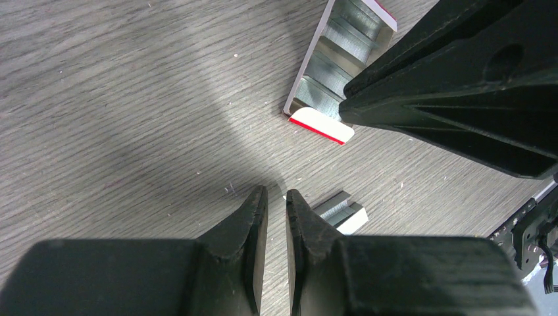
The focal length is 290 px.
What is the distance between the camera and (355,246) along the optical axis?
1.31 inches

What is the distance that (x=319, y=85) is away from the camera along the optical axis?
0.479 feet

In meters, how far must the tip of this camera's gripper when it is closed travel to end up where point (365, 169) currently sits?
0.07

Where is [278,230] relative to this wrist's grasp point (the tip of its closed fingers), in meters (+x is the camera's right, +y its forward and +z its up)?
(0.002, 0.014, -0.022)

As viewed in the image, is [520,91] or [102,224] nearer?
[520,91]

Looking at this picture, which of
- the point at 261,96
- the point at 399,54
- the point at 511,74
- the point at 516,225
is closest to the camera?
the point at 511,74

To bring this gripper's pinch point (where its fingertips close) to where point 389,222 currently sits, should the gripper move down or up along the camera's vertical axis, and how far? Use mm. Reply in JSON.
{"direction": "down", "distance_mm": 28}

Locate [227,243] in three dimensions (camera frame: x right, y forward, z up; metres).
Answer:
(-0.014, 0.076, -0.022)

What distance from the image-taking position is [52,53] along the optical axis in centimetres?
9.8

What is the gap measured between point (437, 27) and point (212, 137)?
97mm

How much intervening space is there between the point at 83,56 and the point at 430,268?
0.12 metres

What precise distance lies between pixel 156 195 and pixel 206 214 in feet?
0.09

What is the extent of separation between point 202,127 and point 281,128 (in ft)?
0.13

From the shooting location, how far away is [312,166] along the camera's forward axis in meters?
0.16

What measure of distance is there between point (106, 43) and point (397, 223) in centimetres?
20.7

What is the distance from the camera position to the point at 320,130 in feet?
0.48

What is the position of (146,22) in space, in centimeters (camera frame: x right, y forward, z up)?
(-5.1, 10.8, 5.3)

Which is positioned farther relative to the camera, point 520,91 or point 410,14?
point 410,14

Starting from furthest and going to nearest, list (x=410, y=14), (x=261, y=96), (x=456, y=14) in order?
1. (x=410, y=14)
2. (x=261, y=96)
3. (x=456, y=14)

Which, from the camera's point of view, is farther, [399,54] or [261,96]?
[261,96]

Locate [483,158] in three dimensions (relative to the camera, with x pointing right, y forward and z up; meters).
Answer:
(0.081, 0.111, 0.001)

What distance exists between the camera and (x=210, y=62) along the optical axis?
0.12 metres

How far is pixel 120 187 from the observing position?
11.9cm

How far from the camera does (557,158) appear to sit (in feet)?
0.29

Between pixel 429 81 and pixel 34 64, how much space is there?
13.0 cm

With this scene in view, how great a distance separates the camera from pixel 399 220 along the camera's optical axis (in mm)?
212

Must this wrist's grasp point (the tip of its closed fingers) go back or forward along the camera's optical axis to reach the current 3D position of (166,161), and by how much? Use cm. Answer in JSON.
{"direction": "back", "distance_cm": 2.4}
